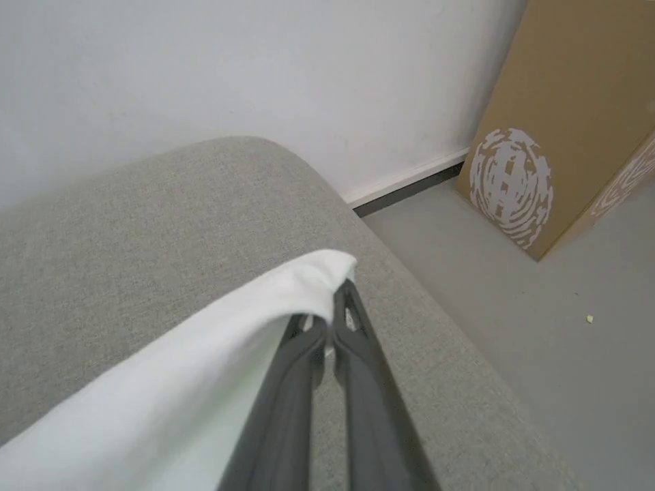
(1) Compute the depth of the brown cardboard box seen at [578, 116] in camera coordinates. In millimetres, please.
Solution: 484
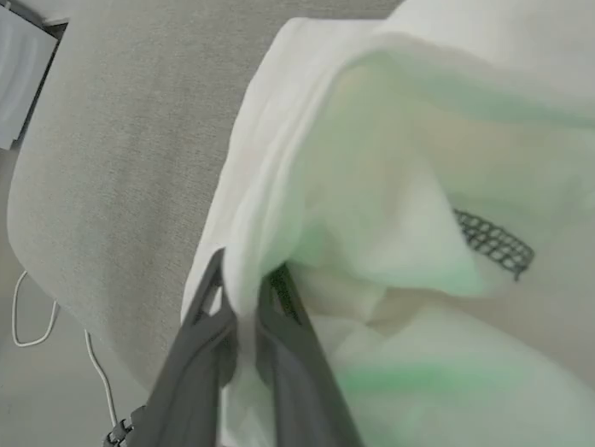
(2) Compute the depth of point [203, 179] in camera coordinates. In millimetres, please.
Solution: 257
